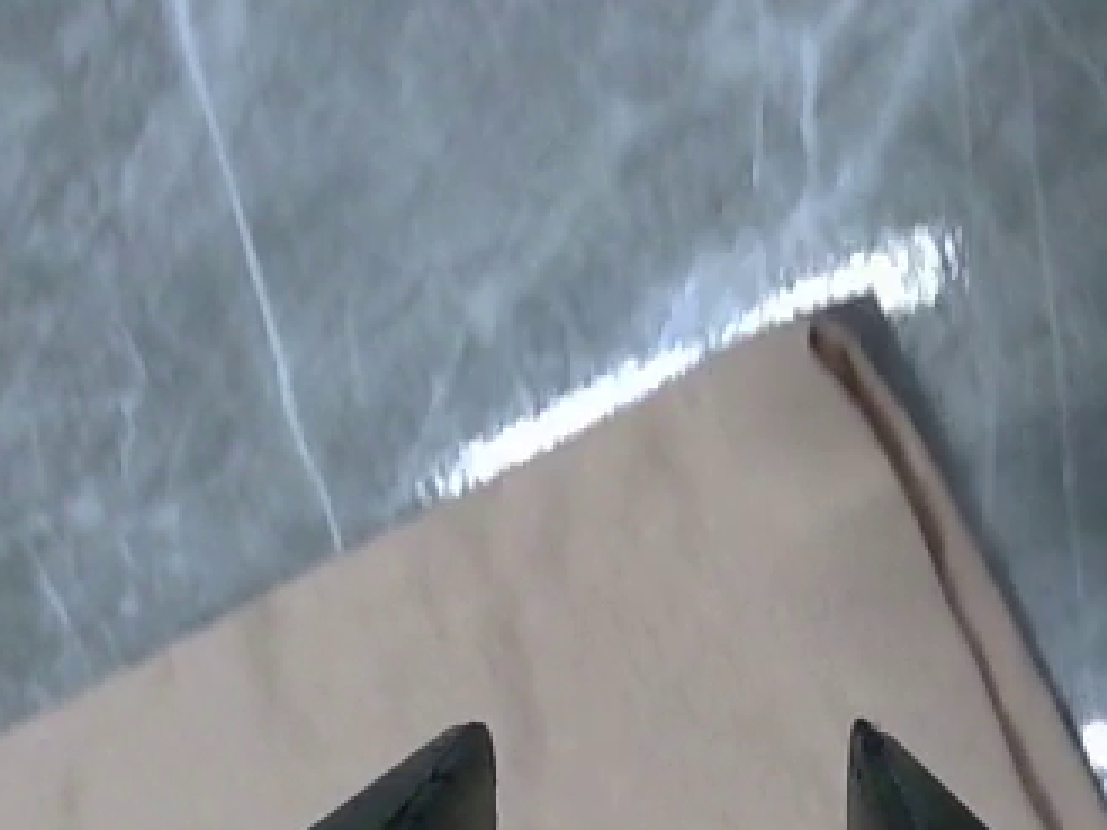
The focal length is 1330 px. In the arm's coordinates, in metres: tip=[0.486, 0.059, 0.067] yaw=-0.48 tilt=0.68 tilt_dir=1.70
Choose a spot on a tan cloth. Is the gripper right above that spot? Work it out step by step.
Tan cloth: at (673, 605)
Going straight down, the gripper lands at: (827, 620)
Gap right in the image ≈ -0.025 m
Gap up in the image ≈ 0.000 m
Image right, in the arm's axes = (cos(yaw), sin(yaw)) = (cos(-0.48), sin(-0.48)) = (0.887, -0.462)
Image up, in the arm's axes = (-sin(yaw), cos(yaw)) = (0.462, 0.887)
Move = gap right × image right + gap up × image up = -0.025 × (0.887, -0.462) + 0.000 × (0.462, 0.887) = (-0.022, 0.012) m
Target = tip + move = (0.486, 0.059) + (-0.022, 0.012) = (0.464, 0.071) m
Length of the move = √((-0.022)² + 0.012²) = 0.025 m
Lined up (within 0.02 m)? 0.025 ≥ 0.02, so no
